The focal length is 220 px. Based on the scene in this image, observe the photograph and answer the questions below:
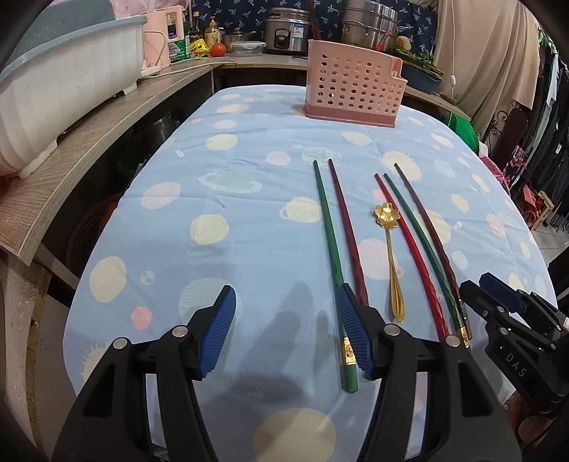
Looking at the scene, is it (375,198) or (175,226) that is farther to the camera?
(375,198)

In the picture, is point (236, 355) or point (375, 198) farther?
point (375, 198)

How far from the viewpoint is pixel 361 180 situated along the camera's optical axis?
0.24m

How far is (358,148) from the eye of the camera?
0.953 feet

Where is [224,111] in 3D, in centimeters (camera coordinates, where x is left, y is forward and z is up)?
(11.4, 35.9, 22.4)

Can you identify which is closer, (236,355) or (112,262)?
(236,355)

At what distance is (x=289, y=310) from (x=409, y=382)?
0.352 ft

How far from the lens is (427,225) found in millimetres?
204

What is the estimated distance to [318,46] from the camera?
25.1 centimetres

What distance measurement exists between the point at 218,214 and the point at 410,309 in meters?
0.19

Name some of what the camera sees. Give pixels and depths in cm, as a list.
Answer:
- pink caddy (352, 89): 30.7 cm
- gold spoon (388, 249): 18.4 cm
- blue dotted tablecloth (249, 220): 19.6 cm

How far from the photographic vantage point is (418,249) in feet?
0.61

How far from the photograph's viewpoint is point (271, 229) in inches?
7.51

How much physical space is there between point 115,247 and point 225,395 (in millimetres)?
168

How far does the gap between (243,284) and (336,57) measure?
1.160ft

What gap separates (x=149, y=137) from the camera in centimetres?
48.5

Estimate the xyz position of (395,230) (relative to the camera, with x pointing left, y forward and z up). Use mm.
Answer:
(-110, 199, 0)

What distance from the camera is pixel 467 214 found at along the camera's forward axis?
0.729 ft
